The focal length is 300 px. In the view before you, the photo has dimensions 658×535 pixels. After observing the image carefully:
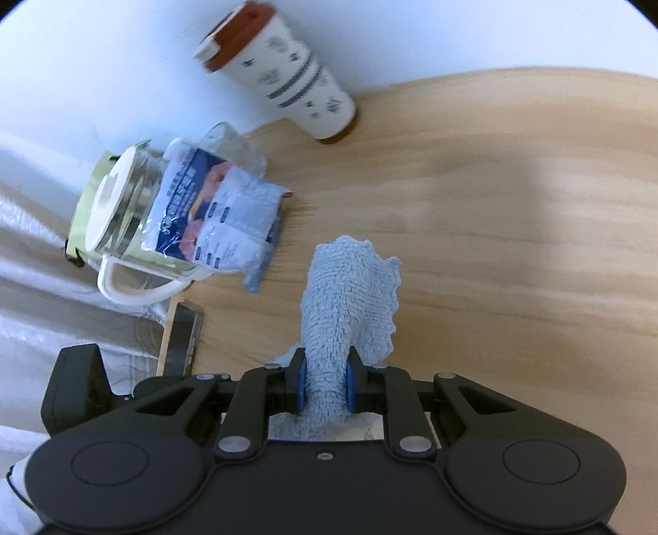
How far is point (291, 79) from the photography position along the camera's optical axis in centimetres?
24.7

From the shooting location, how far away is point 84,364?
159mm

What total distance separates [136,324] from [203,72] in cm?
88.8

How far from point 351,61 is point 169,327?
479 mm

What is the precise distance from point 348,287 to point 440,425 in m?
0.071

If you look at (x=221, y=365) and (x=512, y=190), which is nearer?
(x=512, y=190)

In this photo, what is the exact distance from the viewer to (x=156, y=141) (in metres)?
0.545

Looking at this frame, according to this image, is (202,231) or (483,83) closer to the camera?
(483,83)

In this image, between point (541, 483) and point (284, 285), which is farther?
point (284, 285)

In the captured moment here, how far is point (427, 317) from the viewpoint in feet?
0.737

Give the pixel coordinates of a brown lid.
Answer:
(241, 34)

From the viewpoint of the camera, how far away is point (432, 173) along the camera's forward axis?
0.250m

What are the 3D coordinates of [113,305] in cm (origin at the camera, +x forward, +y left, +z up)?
(86.4, 68.7, -6.8)

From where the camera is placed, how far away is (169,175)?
12.16 inches

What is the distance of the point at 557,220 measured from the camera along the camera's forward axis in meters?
0.173

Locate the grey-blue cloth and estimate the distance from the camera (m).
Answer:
[350, 305], 0.128 m

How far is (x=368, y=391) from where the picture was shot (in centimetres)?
9.0

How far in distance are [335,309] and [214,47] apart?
24.4 centimetres

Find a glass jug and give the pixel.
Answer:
[123, 206]

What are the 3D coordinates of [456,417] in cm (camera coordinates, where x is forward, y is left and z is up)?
(6.6, -3.4, -3.2)
